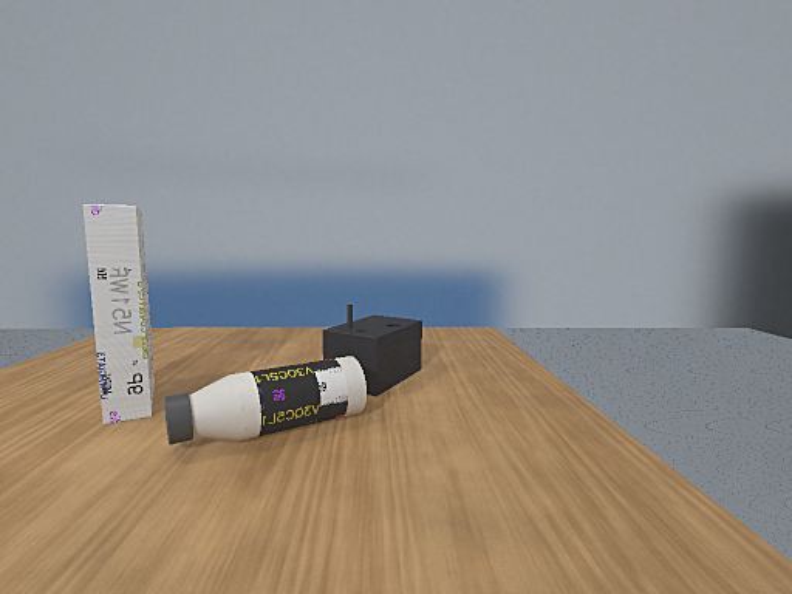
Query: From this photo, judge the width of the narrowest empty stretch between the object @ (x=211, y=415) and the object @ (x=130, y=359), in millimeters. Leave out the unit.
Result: 53
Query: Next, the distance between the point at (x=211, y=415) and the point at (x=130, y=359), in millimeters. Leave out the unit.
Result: 96
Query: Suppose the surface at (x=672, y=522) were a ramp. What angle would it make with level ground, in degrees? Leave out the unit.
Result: 0
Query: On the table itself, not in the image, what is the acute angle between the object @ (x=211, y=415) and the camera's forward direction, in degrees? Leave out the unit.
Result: 58
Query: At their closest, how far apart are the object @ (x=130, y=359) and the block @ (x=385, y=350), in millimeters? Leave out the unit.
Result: 138
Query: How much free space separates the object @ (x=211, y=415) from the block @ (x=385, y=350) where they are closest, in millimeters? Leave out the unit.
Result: 25
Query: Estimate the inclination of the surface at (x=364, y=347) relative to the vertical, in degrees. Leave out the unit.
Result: 0
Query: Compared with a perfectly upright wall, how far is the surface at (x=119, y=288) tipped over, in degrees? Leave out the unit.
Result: 0
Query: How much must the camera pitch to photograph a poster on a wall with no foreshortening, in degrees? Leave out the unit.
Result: 8
